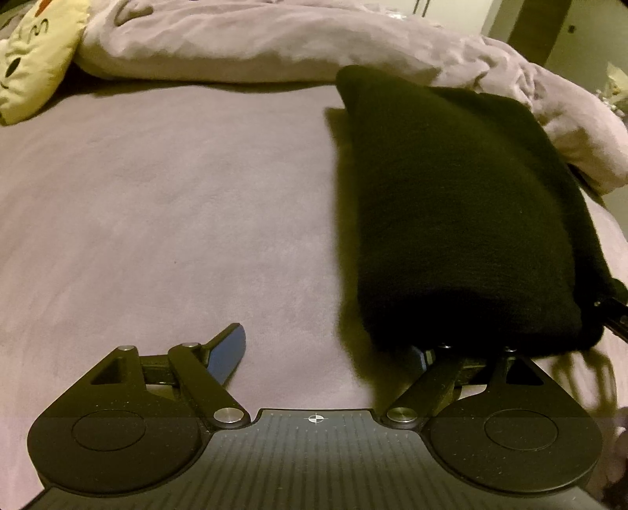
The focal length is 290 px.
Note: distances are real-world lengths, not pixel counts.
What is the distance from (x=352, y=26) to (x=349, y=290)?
0.38 metres

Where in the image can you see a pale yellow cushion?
(35, 59)

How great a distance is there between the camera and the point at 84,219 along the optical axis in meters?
0.18

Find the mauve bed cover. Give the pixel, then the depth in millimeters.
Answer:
(157,220), 193 millimeters

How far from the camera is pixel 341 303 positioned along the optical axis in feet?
0.59

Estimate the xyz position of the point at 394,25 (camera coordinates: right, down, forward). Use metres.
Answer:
(0.124, -0.364, 0.336)

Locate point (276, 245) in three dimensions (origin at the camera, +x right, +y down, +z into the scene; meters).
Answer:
(-0.025, -0.010, 0.201)

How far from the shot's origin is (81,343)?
4.95 inches

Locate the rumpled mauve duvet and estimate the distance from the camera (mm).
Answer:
[275,43], 311 mm

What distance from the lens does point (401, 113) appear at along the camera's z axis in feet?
0.57

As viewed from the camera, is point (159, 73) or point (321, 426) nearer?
point (321, 426)

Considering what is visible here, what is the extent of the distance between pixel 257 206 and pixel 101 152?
0.615 ft

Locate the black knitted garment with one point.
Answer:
[463, 220]

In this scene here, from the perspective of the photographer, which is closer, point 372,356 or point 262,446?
point 262,446

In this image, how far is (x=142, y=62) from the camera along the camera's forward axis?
283 millimetres

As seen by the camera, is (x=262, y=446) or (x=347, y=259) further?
(x=347, y=259)

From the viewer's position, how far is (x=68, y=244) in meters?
0.16

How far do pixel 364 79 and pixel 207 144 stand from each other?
0.16 meters

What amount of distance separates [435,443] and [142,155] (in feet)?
0.97

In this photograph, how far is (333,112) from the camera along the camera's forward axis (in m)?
0.33

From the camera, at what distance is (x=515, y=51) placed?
1.703 feet
